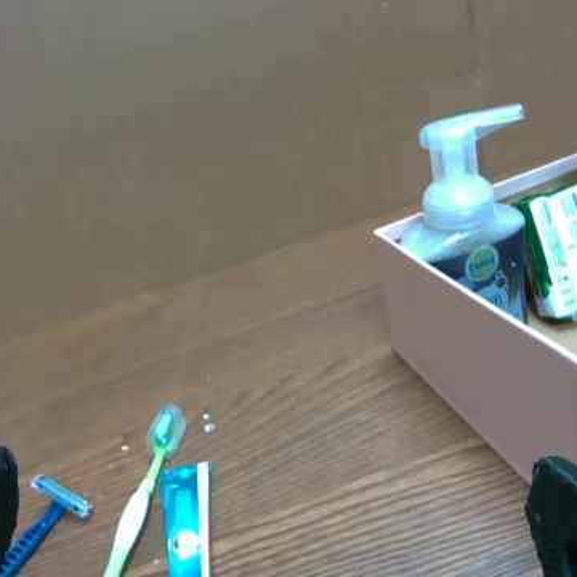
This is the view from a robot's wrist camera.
- Measuring sideways from the green plastic toothbrush at (167, 431), which edge of the frame, right or left, could a ruler reach only in the longest distance?
A: left B: right
- B
- Pushing the green plastic toothbrush at (167, 431) from its right side in the image, would it travel toward the edge or the middle of the photo?
A: the middle B: the edge
- B
